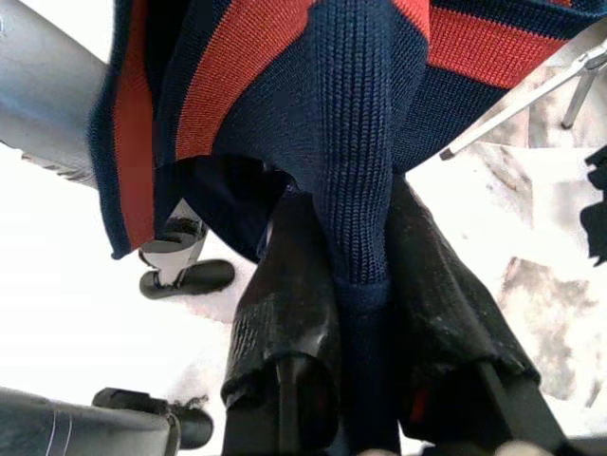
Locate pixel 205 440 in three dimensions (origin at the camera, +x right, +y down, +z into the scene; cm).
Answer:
(-16.4, 35.4, 62.5)

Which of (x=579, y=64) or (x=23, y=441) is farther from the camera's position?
(x=579, y=64)

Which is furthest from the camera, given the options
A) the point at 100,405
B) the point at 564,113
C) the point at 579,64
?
the point at 564,113

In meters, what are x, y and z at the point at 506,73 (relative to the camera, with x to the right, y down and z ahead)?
(0.041, -0.031, 0.077)

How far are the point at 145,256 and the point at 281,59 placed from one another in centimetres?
44.6

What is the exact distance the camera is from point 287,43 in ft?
0.228

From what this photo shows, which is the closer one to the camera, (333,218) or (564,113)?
(333,218)

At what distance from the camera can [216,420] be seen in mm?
654

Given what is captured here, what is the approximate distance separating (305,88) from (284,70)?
0.043 ft

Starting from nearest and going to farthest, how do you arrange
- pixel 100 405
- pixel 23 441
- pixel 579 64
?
pixel 23 441
pixel 100 405
pixel 579 64

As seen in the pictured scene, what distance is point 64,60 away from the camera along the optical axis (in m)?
0.206

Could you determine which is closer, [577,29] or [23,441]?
[577,29]

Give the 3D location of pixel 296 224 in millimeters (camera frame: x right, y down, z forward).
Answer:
(-2, 0, 70)

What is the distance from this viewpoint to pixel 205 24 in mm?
80

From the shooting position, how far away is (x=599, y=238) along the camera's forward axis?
2.559 feet

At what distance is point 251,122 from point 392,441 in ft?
0.234

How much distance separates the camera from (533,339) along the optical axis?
831 mm

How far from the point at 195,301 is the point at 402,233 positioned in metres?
0.716

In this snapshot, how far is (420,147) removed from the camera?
0.284ft

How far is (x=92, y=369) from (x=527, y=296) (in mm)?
905

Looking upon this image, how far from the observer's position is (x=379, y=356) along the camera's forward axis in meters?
0.061

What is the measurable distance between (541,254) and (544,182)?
0.197 metres

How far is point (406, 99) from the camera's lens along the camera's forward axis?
6.7cm
